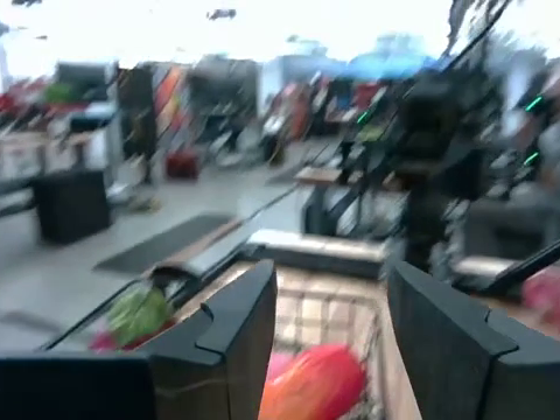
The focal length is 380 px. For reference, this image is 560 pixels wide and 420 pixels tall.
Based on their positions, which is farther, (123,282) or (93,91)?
(93,91)

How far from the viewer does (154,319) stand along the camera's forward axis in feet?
1.15

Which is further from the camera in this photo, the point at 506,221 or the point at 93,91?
the point at 93,91

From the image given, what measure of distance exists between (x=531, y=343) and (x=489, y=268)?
721 mm

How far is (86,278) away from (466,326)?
2.92m

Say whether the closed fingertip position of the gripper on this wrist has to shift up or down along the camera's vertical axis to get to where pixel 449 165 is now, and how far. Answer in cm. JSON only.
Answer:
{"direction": "up", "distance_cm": 6.6}

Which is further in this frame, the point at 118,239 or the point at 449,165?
the point at 118,239

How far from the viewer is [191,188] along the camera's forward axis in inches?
189.54

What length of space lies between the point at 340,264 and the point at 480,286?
26.0 cm

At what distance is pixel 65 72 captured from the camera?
3.68 metres

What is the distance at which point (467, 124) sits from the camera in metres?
0.39

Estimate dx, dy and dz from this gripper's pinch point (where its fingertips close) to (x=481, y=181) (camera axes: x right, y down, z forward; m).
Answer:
(0.195, -0.050, 0.277)

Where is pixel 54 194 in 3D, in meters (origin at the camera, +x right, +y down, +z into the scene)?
(-1.742, -0.121, 3.025)

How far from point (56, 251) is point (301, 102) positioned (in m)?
3.53

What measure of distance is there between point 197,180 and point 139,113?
1.13 m

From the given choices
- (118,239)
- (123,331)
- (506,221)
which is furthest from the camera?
(118,239)

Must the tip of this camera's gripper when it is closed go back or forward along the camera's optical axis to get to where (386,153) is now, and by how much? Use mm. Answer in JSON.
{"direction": "forward", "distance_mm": 300}

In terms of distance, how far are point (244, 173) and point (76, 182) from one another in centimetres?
262.5

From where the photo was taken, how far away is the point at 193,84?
5288 mm

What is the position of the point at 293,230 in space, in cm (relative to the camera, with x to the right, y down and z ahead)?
(12.5, 18.4, 339.3)

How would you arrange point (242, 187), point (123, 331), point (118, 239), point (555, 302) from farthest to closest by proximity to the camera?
1. point (242, 187)
2. point (118, 239)
3. point (555, 302)
4. point (123, 331)

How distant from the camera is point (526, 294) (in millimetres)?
572

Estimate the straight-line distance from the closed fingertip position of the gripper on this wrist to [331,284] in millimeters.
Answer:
609

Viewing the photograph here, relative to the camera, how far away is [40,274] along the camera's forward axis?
2.70m

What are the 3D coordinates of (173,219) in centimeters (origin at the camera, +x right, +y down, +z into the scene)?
(-102.1, 9.7, 371.0)

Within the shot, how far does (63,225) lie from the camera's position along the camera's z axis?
312.0 centimetres

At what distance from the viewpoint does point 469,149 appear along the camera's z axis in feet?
1.24
